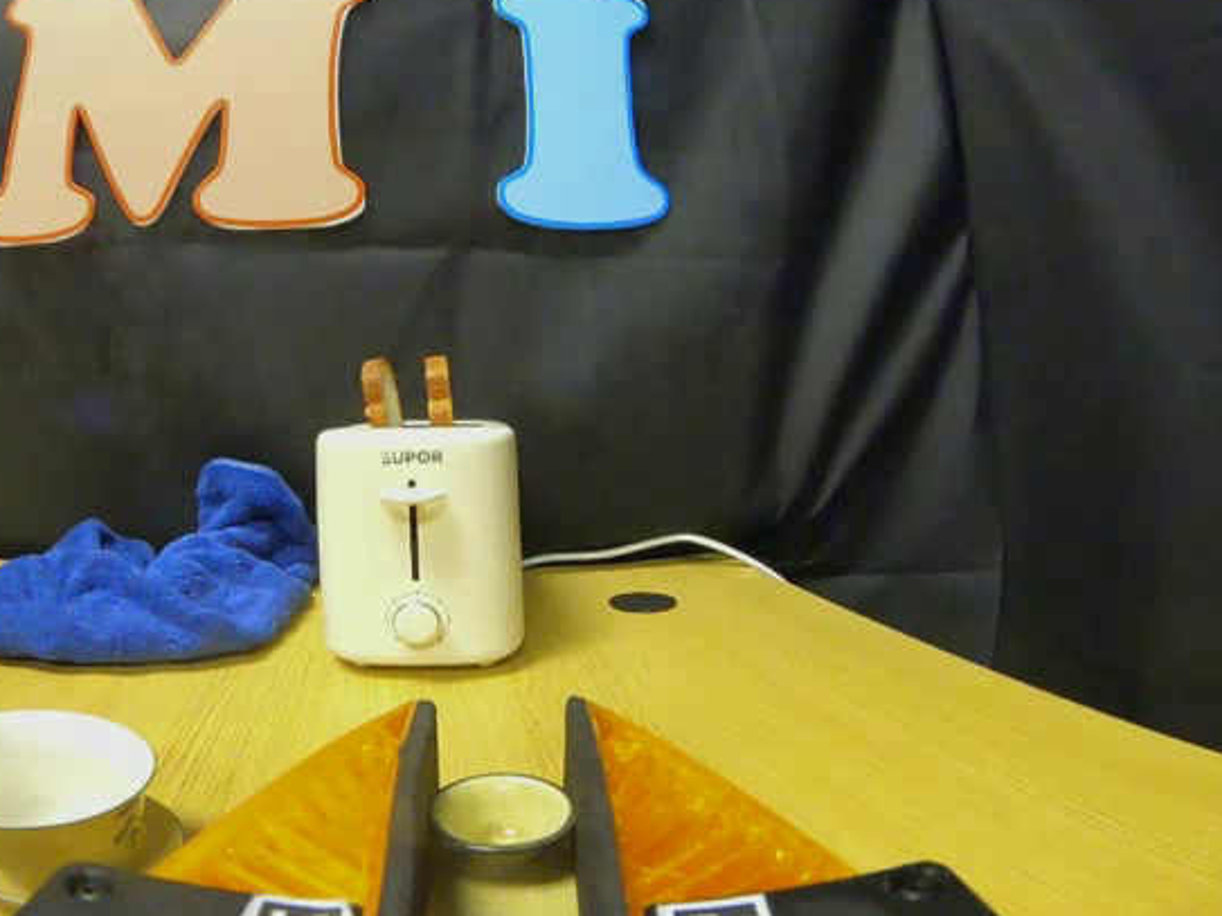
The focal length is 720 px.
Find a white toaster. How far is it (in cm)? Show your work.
Pixel: (421, 545)
Edges: (319, 550), (519, 540)
Size in the image = √((519 - 319)² + (550 - 540)²) = 200 px
Real size ≈ 12.9 cm
Distance = focal length · real size / size in the image = 720 · 12.9 / 200 = 46.4 cm
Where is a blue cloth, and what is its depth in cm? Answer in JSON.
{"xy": [120, 602], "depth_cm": 42.6}
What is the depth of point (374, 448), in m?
0.432
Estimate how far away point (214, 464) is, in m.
0.652
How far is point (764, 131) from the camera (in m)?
0.677
